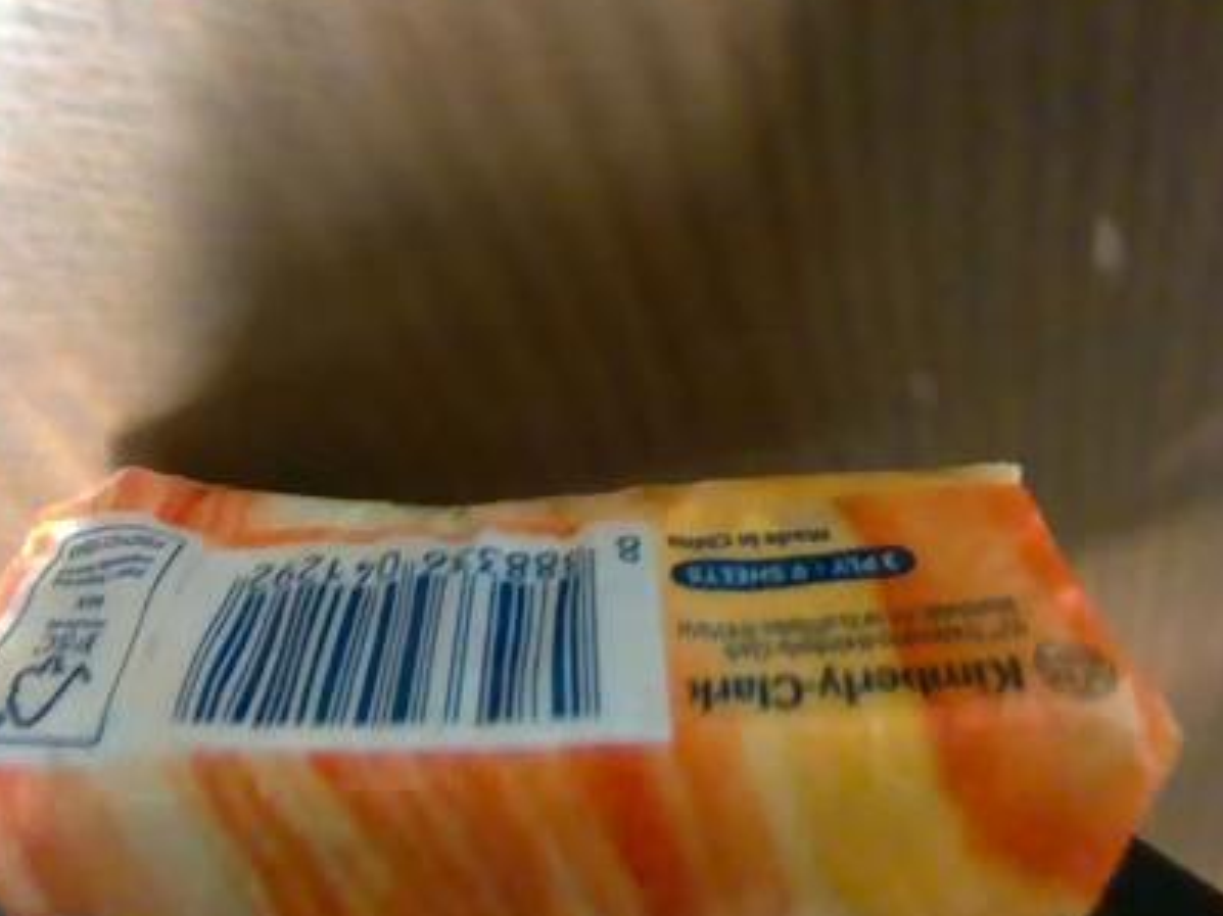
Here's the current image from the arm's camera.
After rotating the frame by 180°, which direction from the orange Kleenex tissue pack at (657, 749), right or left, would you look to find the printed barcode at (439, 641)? right
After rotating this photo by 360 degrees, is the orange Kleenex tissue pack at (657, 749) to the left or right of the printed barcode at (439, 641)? right
